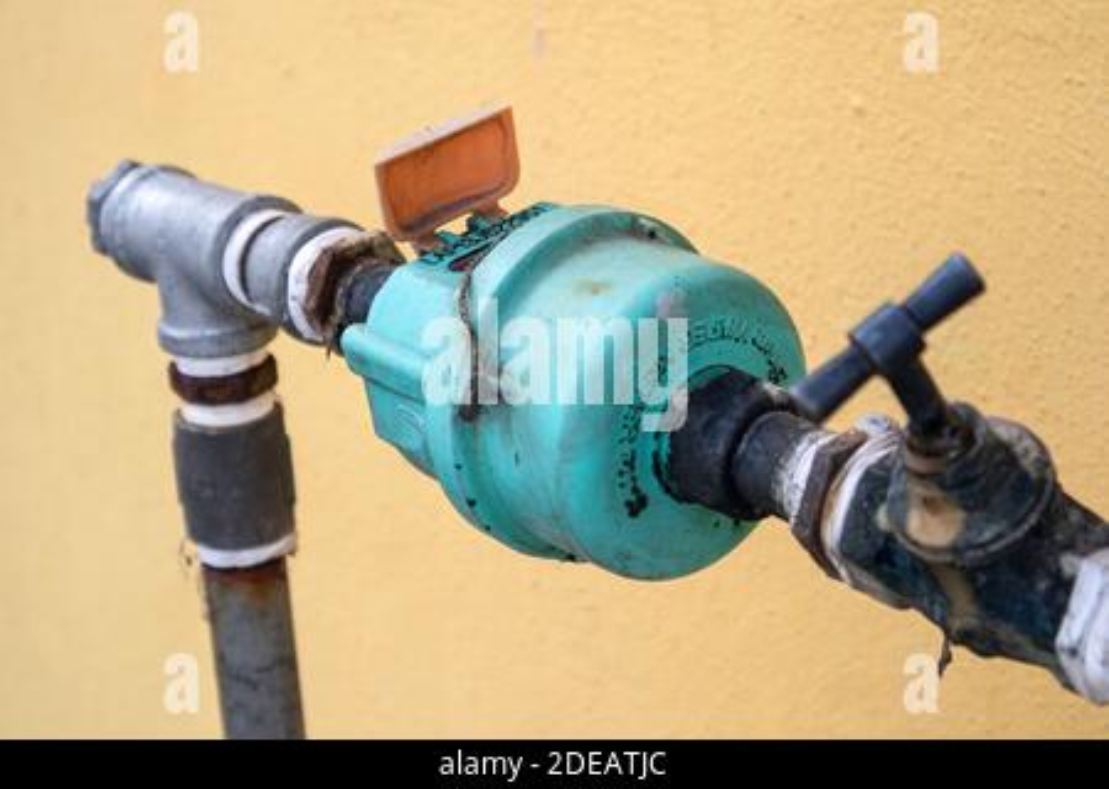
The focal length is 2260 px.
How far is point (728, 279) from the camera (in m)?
0.520
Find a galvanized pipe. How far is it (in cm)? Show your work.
Position in the image: (255, 652)
Edges: (245, 568), (267, 738)
Size in pixels = sqrt((267 - 245)^2 + (738 - 568)^2) = 171 px
True size ≈ 5.2 cm
Depth = focal length * true size / size in pixels = 2260 * 5.2 / 171 = 68.7 cm
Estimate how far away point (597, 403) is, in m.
0.505
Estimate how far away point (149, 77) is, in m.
0.877
